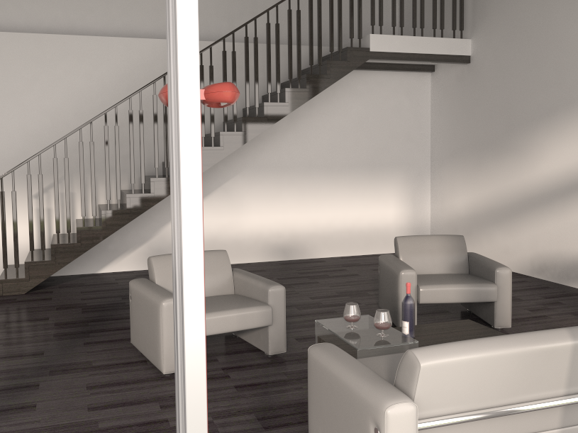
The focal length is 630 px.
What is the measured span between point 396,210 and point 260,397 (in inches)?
233

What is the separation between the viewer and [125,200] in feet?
23.6

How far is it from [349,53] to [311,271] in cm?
279

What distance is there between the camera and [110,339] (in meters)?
5.13

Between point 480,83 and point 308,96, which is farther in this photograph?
point 480,83

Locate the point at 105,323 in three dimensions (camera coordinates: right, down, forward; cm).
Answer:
(-164, 95, 561)

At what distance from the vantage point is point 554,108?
702cm

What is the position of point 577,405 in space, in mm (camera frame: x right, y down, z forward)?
(1271, 833, 2808)

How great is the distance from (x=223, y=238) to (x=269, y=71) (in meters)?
2.38

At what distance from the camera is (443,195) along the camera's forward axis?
9214mm

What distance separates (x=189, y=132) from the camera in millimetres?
1570

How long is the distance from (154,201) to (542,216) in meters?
4.49

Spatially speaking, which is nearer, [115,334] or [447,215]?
[115,334]

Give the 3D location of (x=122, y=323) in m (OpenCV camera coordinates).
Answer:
(-1.48, 0.95, 5.60)

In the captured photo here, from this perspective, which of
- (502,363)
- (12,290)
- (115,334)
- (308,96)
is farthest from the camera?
(308,96)

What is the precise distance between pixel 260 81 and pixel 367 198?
7.57ft

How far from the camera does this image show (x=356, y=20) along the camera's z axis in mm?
9985

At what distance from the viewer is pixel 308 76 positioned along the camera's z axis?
7700mm

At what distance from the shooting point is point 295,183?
8823 mm

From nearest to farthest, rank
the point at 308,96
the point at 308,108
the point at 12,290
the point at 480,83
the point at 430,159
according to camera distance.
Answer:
the point at 12,290
the point at 308,96
the point at 480,83
the point at 308,108
the point at 430,159

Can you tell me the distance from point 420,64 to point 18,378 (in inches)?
277

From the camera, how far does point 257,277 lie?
15.8 ft

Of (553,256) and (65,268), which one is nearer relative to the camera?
(553,256)
